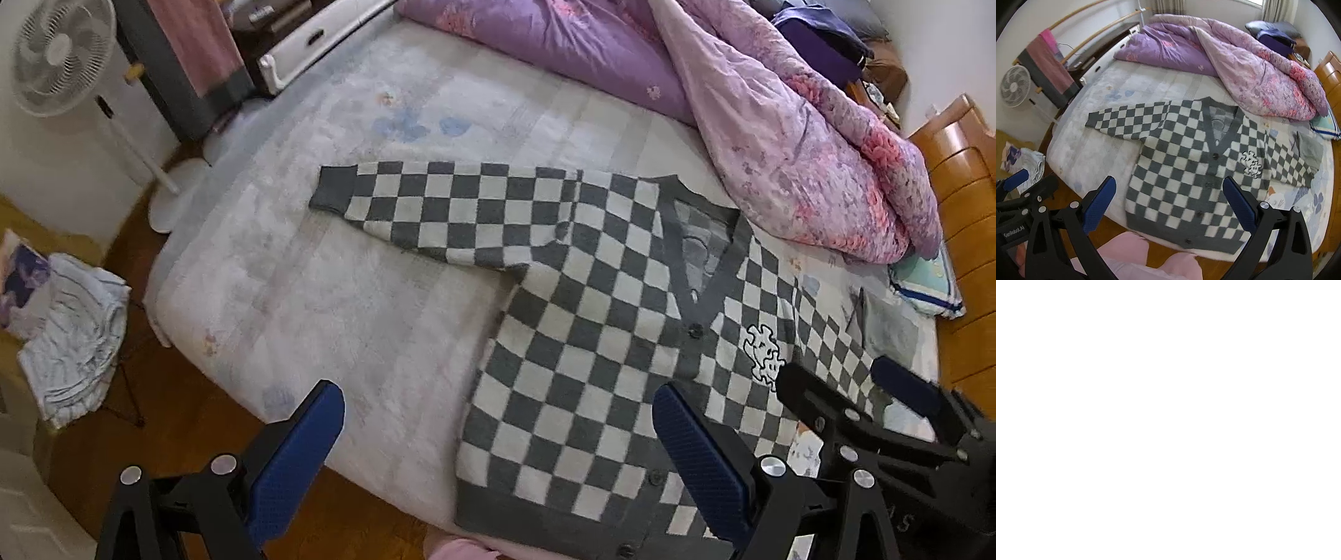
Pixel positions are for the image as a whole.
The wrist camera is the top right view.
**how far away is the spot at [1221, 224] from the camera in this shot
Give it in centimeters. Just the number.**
41

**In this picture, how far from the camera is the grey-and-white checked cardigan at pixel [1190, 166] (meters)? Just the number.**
0.50

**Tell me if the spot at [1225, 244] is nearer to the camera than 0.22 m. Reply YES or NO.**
NO

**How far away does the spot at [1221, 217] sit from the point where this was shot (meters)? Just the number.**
0.42

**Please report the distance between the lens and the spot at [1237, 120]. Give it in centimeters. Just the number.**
58

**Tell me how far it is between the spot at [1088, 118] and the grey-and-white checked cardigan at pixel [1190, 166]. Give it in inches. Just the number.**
23

